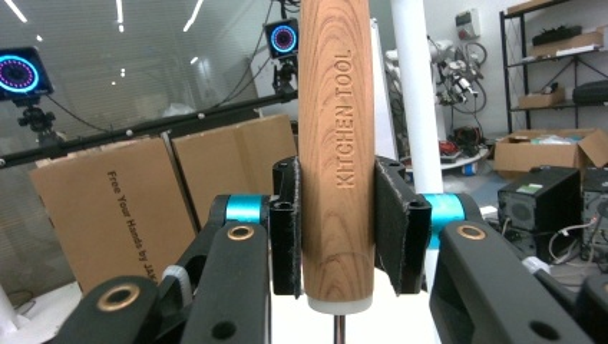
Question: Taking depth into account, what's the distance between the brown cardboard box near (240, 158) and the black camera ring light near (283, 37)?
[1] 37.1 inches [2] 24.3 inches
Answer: 1

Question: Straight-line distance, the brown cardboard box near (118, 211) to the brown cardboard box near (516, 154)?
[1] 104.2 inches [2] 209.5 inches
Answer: 1

